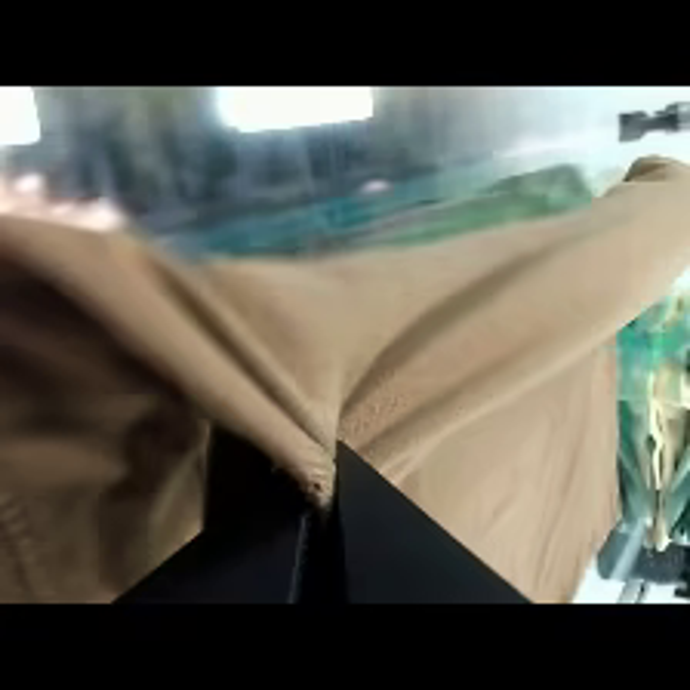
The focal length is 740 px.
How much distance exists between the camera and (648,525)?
92.2cm

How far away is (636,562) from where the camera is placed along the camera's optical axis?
0.899 m

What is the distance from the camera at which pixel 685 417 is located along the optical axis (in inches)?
35.47

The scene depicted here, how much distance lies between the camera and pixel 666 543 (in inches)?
39.17

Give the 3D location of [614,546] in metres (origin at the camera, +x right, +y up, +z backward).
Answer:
(0.327, -0.212, -0.826)

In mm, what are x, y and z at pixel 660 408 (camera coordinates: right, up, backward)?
(411, -62, -897)

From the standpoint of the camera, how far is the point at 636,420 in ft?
2.963

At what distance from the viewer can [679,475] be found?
937 millimetres

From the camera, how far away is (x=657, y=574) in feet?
3.300

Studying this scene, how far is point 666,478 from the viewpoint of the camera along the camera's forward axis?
946 mm

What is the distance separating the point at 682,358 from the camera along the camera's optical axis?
0.869 meters
